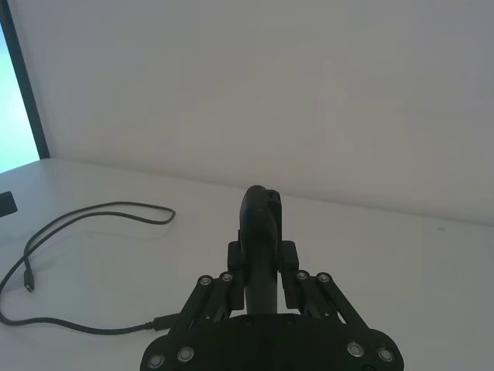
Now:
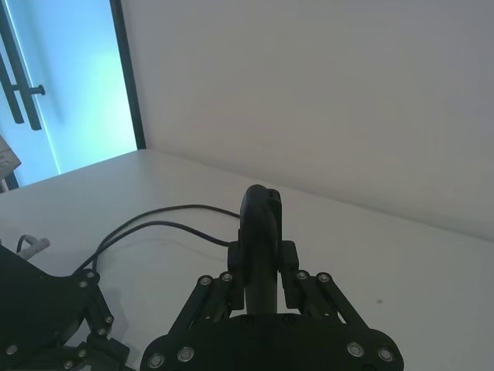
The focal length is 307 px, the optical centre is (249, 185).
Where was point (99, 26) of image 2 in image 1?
out of view
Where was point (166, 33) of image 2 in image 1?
[65, 43]
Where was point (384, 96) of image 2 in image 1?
[263, 100]
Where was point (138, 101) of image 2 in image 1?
[37, 109]
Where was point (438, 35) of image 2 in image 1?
[294, 55]
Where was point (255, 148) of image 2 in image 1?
[164, 148]
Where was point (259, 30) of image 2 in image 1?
[158, 45]
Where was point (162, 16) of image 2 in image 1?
[59, 26]
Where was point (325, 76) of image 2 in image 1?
[218, 84]
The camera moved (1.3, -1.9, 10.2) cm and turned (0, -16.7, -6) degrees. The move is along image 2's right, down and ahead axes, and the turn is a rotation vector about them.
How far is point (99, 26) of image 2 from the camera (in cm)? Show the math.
In image 1: out of view, so can't triangulate
Depth: about 83.6 cm
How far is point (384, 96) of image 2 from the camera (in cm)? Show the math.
In image 1: (263, 100)
Lens distortion: small
With the camera's turn undone = (263, 100) rotated by (0, 16.7, 6) degrees = (366, 102)
Shift in x = 366 - 384 = -18 px
Pixels from centre = 366 - 249 = 117 px
Depth = (focal length * move right - pixels from centre * move ahead) / shift = (307 * 1.3 - 117 * 10.2) / (-18) = (399.1 - 1193.4) / (-18) = -794.3 / (-18) = 44.1 cm
